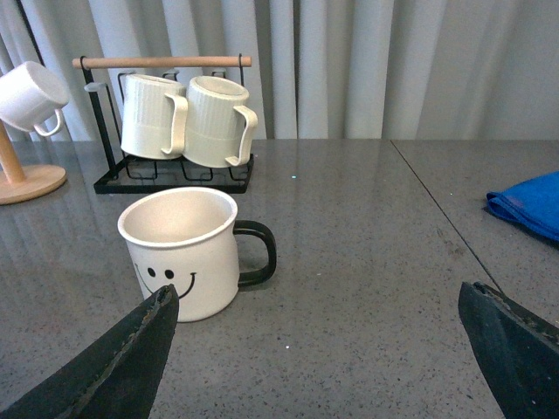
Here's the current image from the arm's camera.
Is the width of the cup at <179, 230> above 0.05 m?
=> yes
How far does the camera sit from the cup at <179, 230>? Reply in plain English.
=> Judging by eye, the cup at <179, 230> is 0.335 m from the camera.
